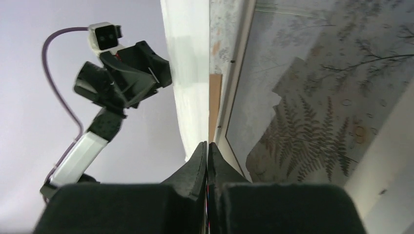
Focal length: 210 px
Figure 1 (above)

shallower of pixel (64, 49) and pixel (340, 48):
pixel (340, 48)
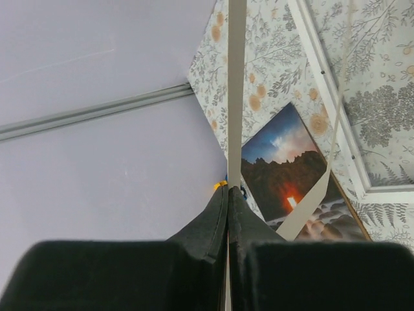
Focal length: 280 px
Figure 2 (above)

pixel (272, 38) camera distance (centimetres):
52.2
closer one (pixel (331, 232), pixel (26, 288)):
pixel (26, 288)
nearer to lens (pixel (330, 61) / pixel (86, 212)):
pixel (330, 61)
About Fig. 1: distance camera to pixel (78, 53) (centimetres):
78.5
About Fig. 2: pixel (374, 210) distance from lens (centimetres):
43.9
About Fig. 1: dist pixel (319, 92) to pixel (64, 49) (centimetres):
88.6
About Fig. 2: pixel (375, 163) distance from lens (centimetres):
41.2
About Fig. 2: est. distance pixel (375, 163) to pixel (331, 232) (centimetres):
19.0
